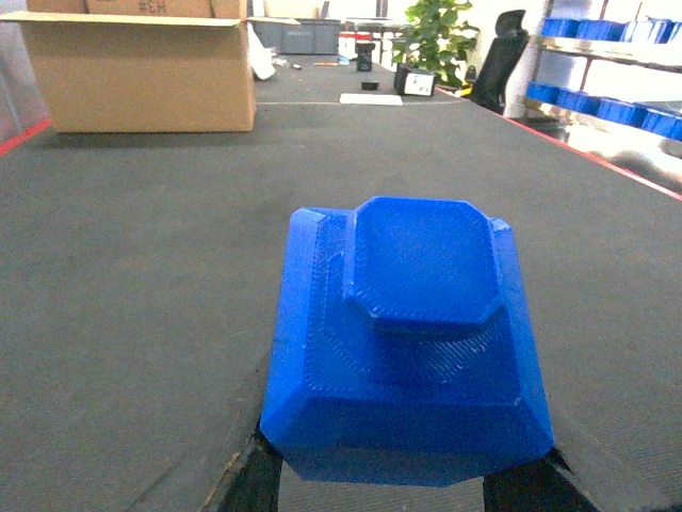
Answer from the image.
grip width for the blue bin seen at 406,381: 4.3 centimeters
